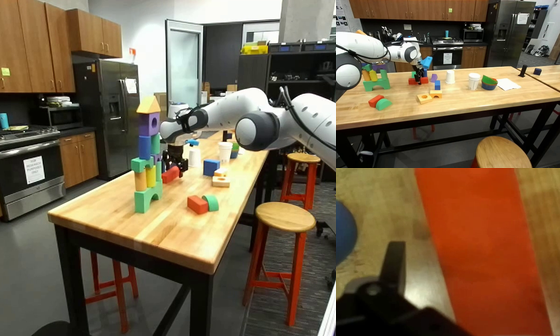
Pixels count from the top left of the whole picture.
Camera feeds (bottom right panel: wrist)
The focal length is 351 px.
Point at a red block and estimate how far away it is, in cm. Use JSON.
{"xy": [482, 234], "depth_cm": 13.2}
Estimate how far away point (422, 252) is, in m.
0.18
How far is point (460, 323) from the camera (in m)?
0.14
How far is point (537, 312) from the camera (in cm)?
13.7
